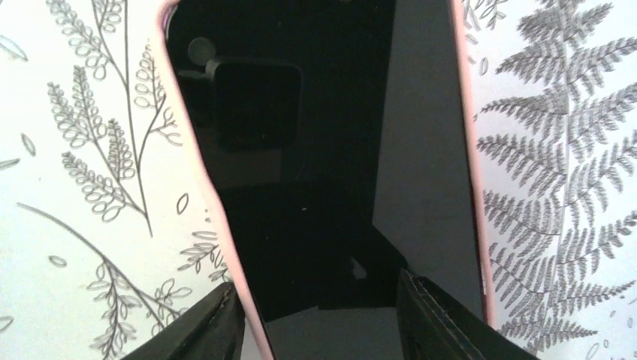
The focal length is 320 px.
Is point (586, 15) more in the foreground than point (143, 212)? (Y/N)
Answer: N.
Measure the straight-line distance from point (86, 211) to point (86, 328). (Unit: metres)
Answer: 0.033
Is point (490, 271) nearer to the point the photo was taken from than point (86, 328)? (Y/N)
Answer: N.
Looking at this photo, is point (384, 160) or point (555, 319) farther from where the picture was taken?
Answer: point (555, 319)
